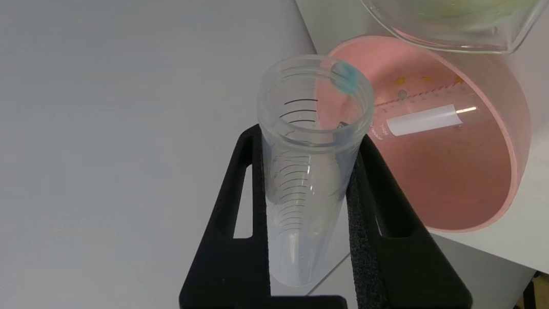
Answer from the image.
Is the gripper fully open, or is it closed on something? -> It is closed on a clear plastic tube.
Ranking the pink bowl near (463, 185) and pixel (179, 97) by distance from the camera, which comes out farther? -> pixel (179, 97)
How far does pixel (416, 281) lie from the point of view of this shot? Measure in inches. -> 2.6 in
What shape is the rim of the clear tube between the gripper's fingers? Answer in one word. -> Round
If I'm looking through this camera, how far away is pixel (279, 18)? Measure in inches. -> 12.6 in
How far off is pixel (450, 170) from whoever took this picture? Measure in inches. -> 10.1 in
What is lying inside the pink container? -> A clear, syringe-like tube with a white part is lying inside the pink container.
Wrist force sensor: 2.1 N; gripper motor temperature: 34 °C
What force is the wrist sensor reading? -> 2.1 N
